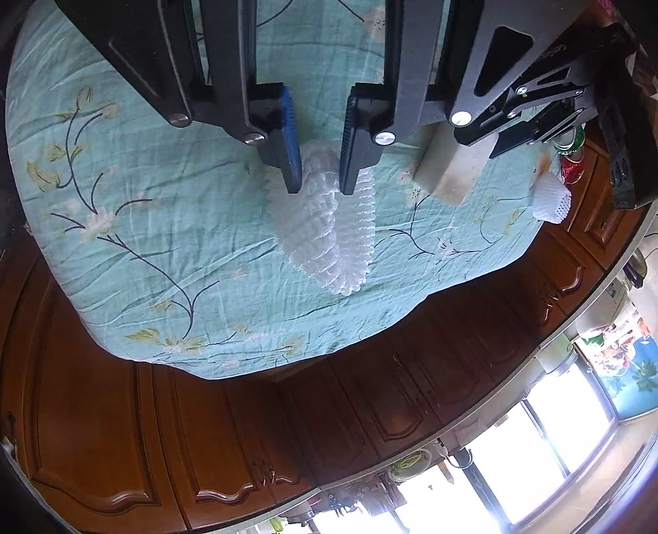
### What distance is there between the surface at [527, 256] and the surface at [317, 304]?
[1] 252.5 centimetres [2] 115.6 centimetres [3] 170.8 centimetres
2

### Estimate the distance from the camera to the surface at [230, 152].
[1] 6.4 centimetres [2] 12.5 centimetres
2

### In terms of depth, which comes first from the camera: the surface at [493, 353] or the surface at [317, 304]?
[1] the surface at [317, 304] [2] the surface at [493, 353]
1

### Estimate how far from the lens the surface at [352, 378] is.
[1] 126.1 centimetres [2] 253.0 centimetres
1

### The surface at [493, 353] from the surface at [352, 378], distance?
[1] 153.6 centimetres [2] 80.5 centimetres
2

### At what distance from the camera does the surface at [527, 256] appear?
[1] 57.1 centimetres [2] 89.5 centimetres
2

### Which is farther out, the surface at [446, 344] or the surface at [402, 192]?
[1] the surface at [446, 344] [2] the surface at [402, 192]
1

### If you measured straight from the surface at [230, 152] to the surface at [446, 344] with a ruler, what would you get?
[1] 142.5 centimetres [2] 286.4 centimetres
1

